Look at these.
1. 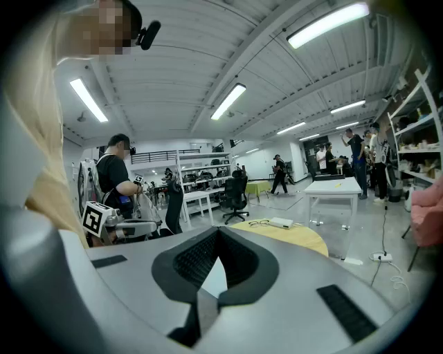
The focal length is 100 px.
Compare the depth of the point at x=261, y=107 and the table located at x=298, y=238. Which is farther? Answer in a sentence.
Of the pair the point at x=261, y=107 and the table located at x=298, y=238, the one farther out is the point at x=261, y=107.

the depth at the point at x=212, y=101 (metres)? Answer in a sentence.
Measured from the camera, the point at x=212, y=101 is 2.01 m away.

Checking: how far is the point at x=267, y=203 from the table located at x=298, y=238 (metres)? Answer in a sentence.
The real-world distance between the point at x=267, y=203 and the table located at x=298, y=238 is approximately 2.99 m.

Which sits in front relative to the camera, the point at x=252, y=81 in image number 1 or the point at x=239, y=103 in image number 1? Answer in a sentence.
Depth-wise, of the point at x=252, y=81 in image number 1 and the point at x=239, y=103 in image number 1, the nearer is the point at x=252, y=81 in image number 1.

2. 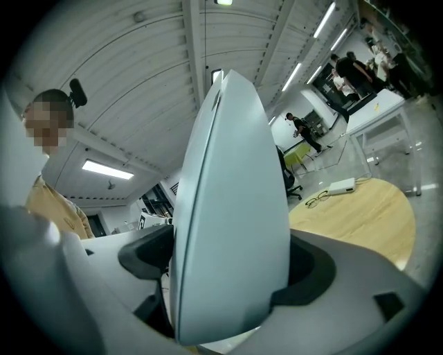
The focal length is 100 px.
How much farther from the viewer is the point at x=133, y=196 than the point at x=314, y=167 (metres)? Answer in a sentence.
The range offset of the point at x=133, y=196 beyond the point at x=314, y=167 is 0.75 m.

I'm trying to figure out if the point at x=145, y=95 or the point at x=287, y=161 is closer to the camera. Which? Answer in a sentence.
Looking at the point at x=145, y=95 and the point at x=287, y=161, the camera sits closer to the point at x=145, y=95.

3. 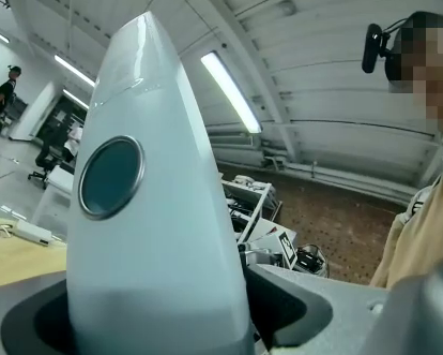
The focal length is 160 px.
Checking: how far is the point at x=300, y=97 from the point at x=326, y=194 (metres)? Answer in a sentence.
The point at x=326, y=194 lies at a distance from the point at x=300, y=97 of about 1.50 m.

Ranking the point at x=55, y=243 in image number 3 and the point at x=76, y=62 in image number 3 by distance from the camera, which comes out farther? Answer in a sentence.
Given the point at x=55, y=243 in image number 3 and the point at x=76, y=62 in image number 3, the farther one from the lens is the point at x=76, y=62 in image number 3.

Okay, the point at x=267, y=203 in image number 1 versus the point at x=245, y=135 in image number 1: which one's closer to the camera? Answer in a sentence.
In the depth comparison of the point at x=267, y=203 in image number 1 and the point at x=245, y=135 in image number 1, the closer one is the point at x=267, y=203 in image number 1.

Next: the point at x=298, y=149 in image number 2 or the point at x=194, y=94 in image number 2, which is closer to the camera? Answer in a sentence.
Between the point at x=298, y=149 in image number 2 and the point at x=194, y=94 in image number 2, the one more in the foreground is the point at x=194, y=94 in image number 2.

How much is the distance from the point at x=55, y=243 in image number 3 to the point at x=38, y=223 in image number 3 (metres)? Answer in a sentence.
The point at x=38, y=223 in image number 3 lies at a distance from the point at x=55, y=243 in image number 3 of about 0.65 m.

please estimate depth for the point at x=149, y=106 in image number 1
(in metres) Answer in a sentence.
The point at x=149, y=106 in image number 1 has a depth from the camera of 1.90 m.

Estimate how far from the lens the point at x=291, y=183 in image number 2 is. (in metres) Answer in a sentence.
Measured from the camera, the point at x=291, y=183 in image number 2 is 1.74 m away.

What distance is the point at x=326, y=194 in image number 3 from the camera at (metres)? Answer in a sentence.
The picture puts the point at x=326, y=194 in image number 3 at a depth of 2.47 m.

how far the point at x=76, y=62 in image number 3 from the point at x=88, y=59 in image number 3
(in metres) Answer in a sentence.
The point at x=76, y=62 in image number 3 and the point at x=88, y=59 in image number 3 sit about 0.71 m from each other.

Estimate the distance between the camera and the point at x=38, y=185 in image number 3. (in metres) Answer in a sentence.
The camera sees the point at x=38, y=185 in image number 3 at a depth of 1.81 m.

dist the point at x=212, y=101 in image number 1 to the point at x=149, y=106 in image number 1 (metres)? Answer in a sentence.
As the crow flies, the point at x=212, y=101 in image number 1 to the point at x=149, y=106 in image number 1 is 1.49 m.

